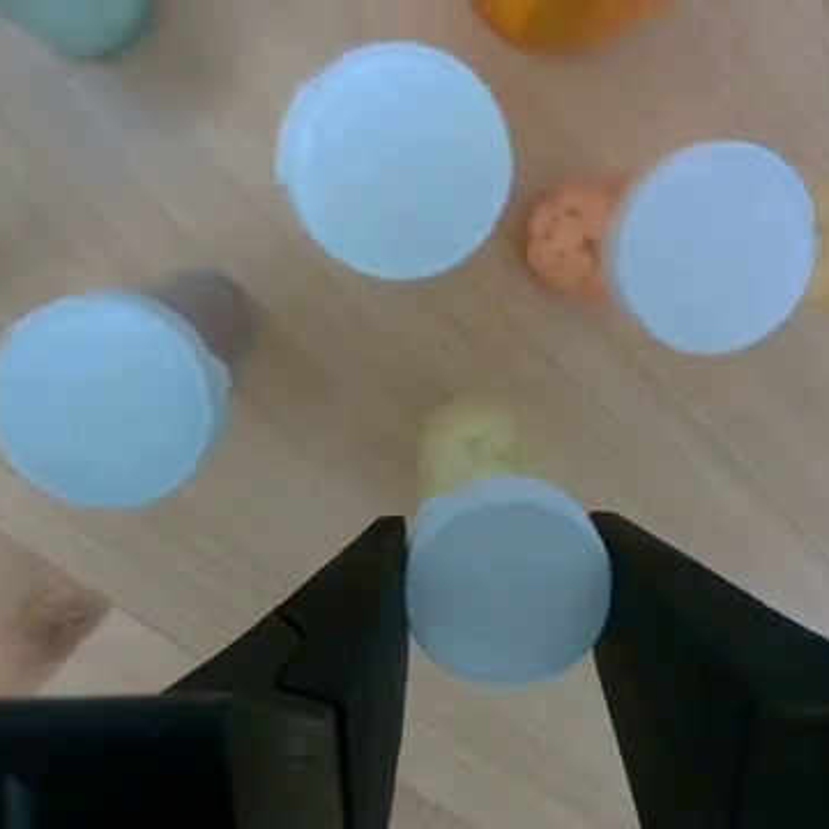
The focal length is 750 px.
Input: Measure the width of the white cap seen at x=394, y=134 from the image. Measure in meters.
Output: 0.026
